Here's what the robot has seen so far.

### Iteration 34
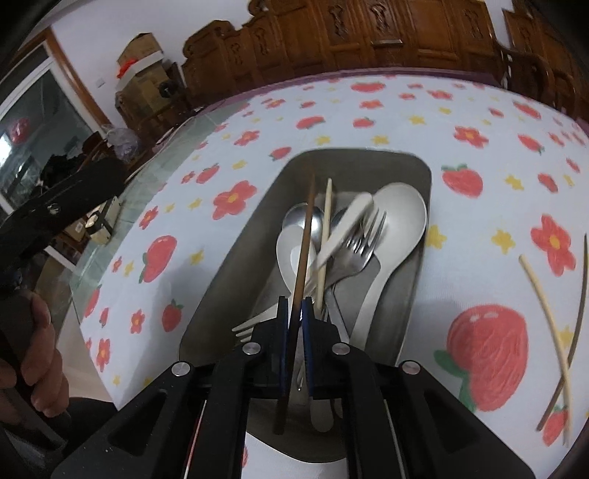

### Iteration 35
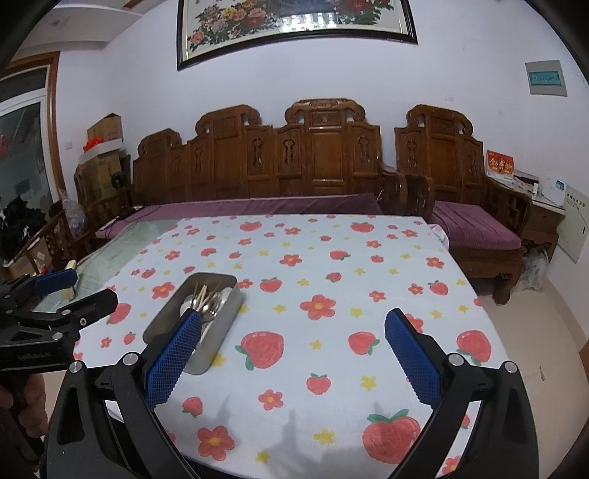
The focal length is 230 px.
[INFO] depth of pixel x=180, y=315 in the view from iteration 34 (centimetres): 20.9
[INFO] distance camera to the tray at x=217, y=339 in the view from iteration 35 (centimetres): 34.3
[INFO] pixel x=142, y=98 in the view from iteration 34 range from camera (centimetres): 117.9
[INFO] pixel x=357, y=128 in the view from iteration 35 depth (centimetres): 125.9
